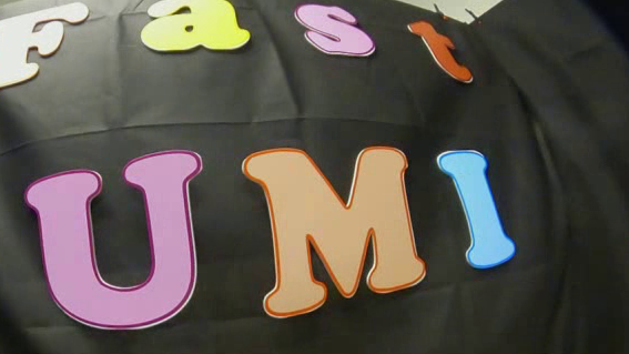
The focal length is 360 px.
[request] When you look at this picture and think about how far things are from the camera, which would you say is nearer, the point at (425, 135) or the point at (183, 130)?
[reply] The point at (183, 130)
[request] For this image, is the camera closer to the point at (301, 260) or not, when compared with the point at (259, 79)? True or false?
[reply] True
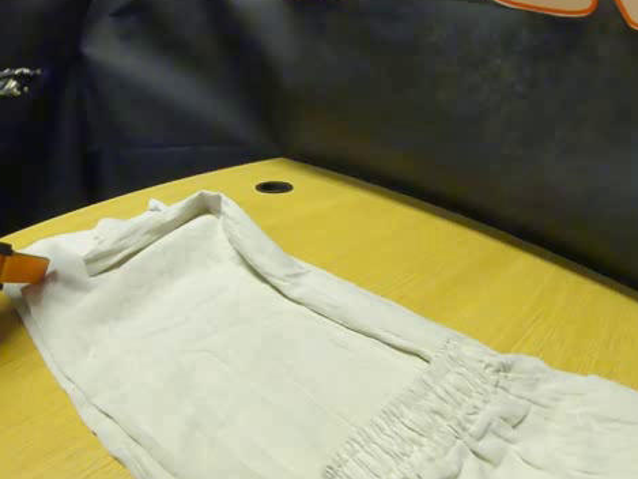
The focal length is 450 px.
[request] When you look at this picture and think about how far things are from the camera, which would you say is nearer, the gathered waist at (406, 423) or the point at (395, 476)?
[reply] The point at (395, 476)
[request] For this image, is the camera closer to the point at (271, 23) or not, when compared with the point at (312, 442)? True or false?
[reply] False
